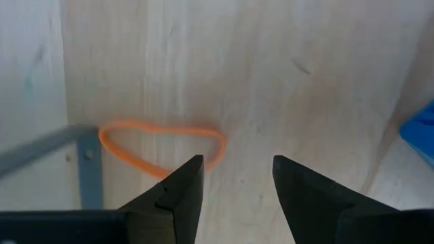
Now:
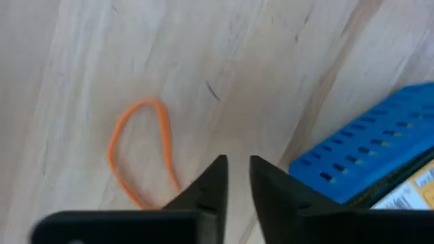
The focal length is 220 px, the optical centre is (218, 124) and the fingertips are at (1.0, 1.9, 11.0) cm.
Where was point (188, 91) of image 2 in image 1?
[275, 71]
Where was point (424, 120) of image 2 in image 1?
out of view
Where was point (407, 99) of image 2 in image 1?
out of view
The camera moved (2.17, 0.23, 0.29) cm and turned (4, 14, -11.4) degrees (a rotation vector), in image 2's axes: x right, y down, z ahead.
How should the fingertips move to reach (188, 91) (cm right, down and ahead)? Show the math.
Match in image 1: (275, 71)
Lens distortion: small
With the camera's turn undone = (275, 71) rotated by (-4, -14, 11.4) degrees = (227, 95)
Shift in x = 227 − 188 = 39 px
Pixels from centre = 227 − 218 = 9 px
Depth = (focal length × move right − pixels from centre × move ahead) / shift = (220 × 2.17 − 9 × 0.29) / 39 = (477.4 − 2.61) / 39 = 474.79 / 39 = 12.2 cm
Right of the camera = (x − centre x) × depth / focal length = (188 − 218) × 12.2 / 220 = -1.7 cm
Down from the camera = (y − centre y) × depth / focal length = (91 − 124) × 12.2 / 220 = -1.8 cm
From the fingertips = (right, down, depth) − fingertips = (-1.7, -1.8, 12.2) − (1.0, 1.9, 11.0) = (-2.7, -3.7, 1.2) cm
If I closed now, would that point be between the fingertips? no
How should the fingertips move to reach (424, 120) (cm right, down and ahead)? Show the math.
Match in image 1: out of view, so can't triangulate
Depth ≈ 9.7 cm
Right of the camera = (x − centre x) × depth / focal length = (424 − 218) × 9.7 / 220 = 9.1 cm
Down from the camera = (y − centre y) × depth / focal length = (120 − 124) × 9.7 / 220 = -0.2 cm
From the fingertips = (right, down, depth) − fingertips = (9.1, -0.2, 9.7) − (1.0, 1.9, 11.0) = (8.1, -2.1, -1.3) cm
If I closed now, would that point be between the fingertips? no
